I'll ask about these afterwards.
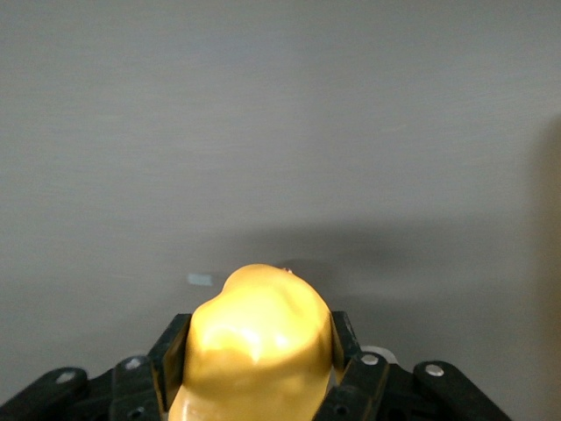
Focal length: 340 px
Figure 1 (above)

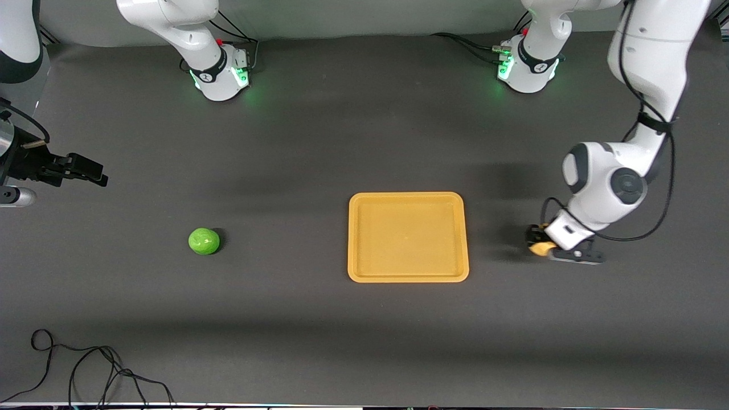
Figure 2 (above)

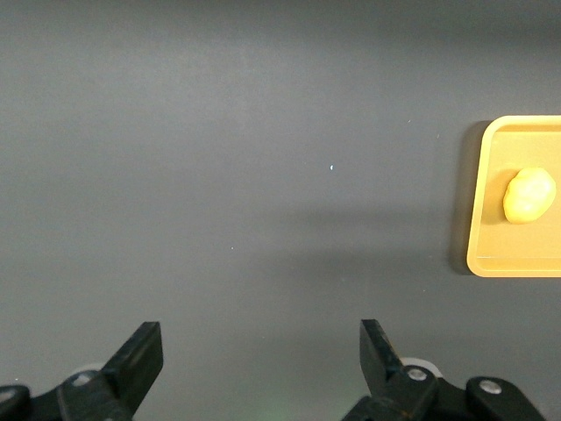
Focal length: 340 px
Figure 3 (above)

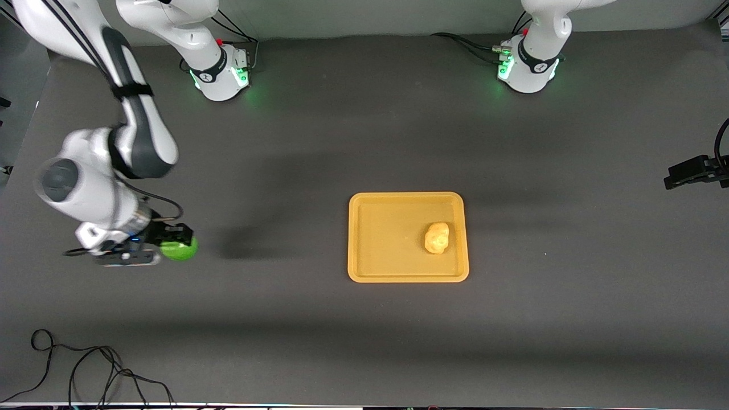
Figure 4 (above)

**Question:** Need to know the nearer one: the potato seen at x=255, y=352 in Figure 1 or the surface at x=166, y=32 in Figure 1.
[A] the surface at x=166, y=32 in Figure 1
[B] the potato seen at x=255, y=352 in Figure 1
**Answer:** [B]

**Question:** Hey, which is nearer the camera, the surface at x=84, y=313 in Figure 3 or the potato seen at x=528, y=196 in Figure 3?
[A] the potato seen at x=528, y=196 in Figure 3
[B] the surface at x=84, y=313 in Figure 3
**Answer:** [A]

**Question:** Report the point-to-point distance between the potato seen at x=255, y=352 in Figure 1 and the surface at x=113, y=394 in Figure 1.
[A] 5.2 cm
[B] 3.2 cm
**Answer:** [A]

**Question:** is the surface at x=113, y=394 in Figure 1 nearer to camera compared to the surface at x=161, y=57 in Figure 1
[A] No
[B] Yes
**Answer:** [B]

